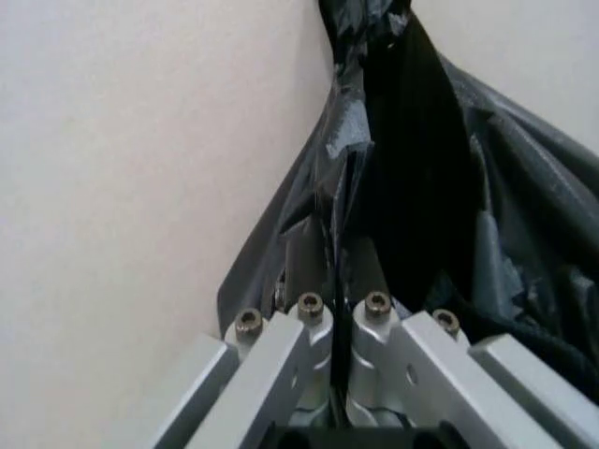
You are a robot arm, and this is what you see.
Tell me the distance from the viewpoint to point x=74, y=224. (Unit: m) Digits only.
0.177
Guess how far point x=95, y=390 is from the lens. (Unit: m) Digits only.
0.206
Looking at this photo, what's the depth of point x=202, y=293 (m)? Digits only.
0.211
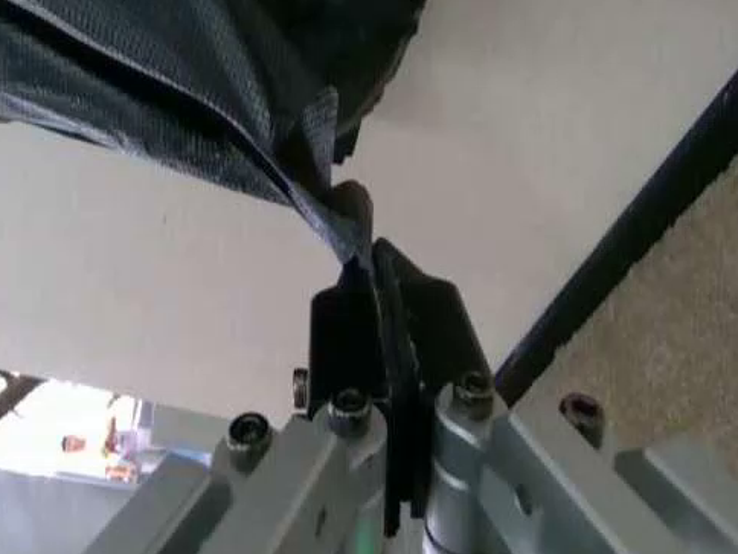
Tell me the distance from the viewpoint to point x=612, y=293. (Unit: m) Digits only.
0.583
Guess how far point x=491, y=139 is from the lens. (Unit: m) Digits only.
0.456
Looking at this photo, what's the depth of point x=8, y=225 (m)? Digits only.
0.464
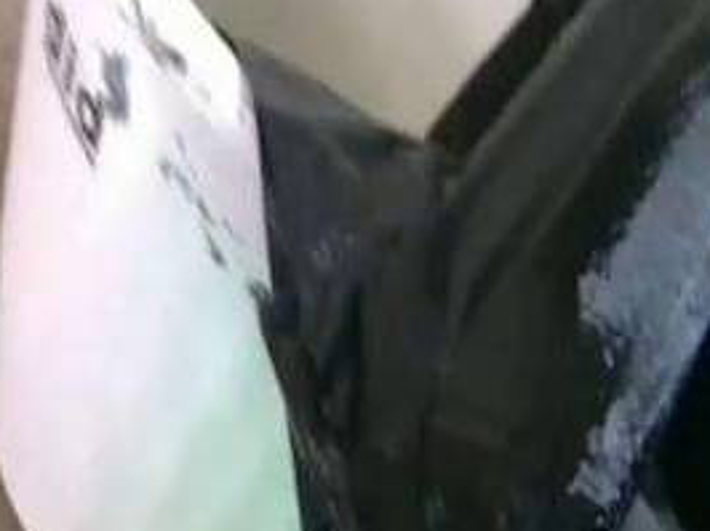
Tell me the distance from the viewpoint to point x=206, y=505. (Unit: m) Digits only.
0.295
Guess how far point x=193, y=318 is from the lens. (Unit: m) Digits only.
0.234
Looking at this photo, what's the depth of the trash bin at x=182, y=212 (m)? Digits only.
0.213
